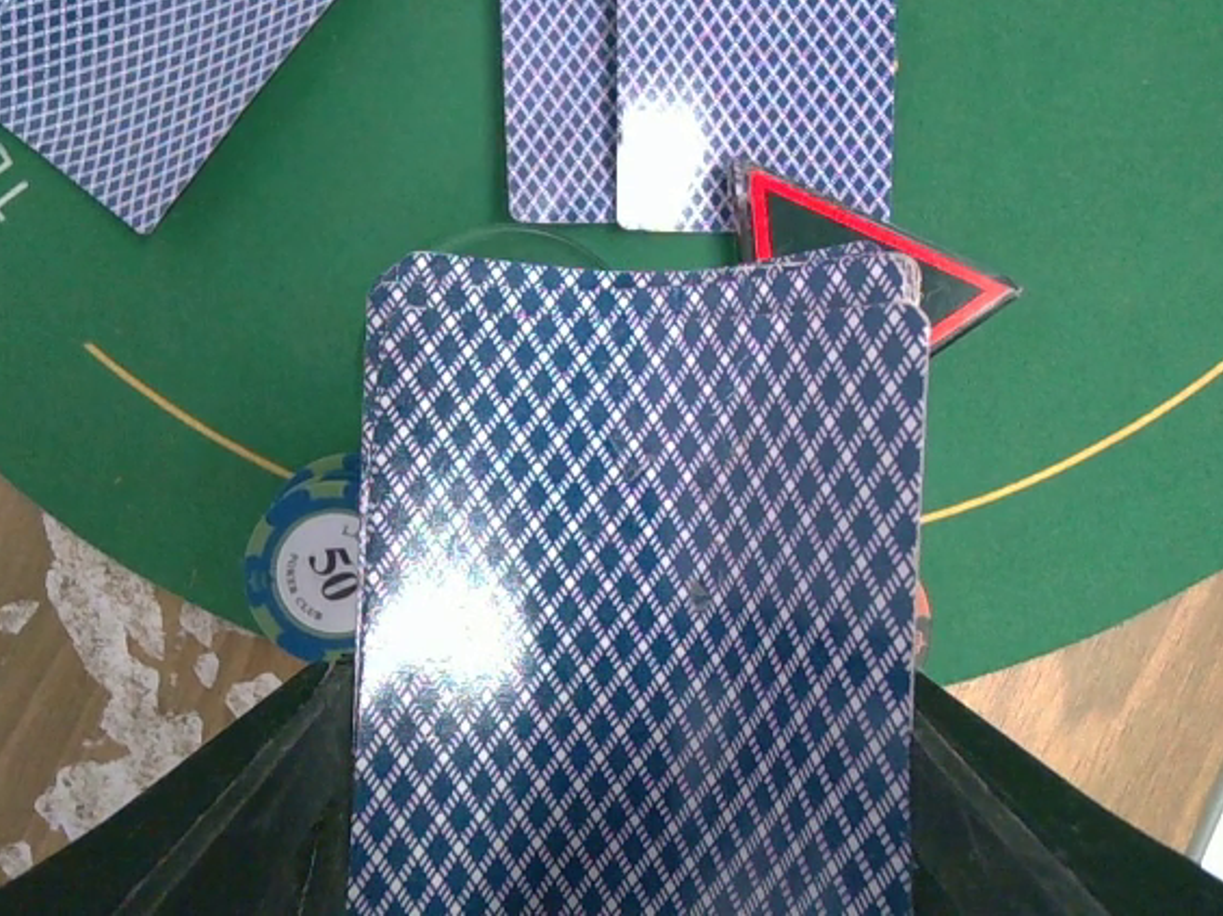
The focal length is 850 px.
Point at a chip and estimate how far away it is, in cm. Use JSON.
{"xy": [304, 546], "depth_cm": 18.2}
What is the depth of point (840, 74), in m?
0.188
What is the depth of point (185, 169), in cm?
18.9
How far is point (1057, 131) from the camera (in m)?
0.190
